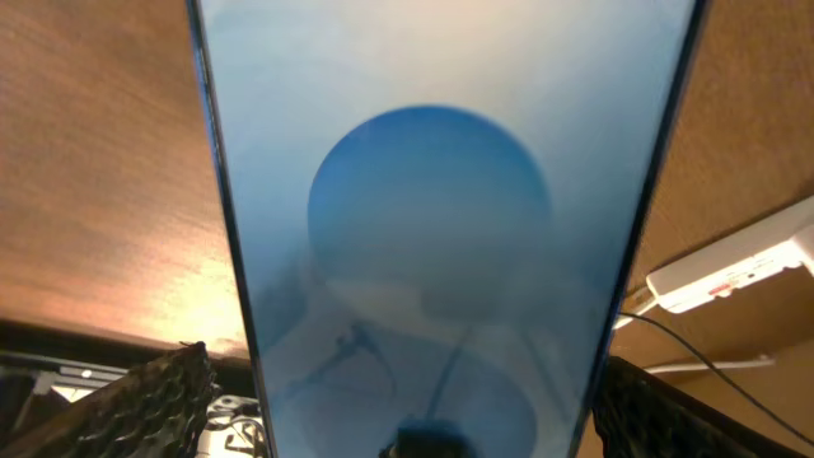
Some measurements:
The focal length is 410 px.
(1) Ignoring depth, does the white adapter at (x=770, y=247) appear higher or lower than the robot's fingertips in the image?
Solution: In the image, the white adapter at (x=770, y=247) appears higher than the robot's fingertips.
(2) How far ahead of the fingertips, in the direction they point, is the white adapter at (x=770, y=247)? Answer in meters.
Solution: Depth-wise, along the approach, the white adapter at (x=770, y=247) lies in front of the fingers by 0.214 m.
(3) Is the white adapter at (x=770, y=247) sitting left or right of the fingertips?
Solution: In the photo, the white adapter at (x=770, y=247) is found to the right of the gripper.
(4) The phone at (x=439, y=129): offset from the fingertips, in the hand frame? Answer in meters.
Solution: Along the gripper's own axes, the phone at (x=439, y=129) is offset from the fingertips by 0.006 m right, 0.058 m up and 0.004 m back.
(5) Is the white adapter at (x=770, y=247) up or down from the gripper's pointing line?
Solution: For pointing at the white adapter at (x=770, y=247), the required vertical shift in the gripper's own frame is down.
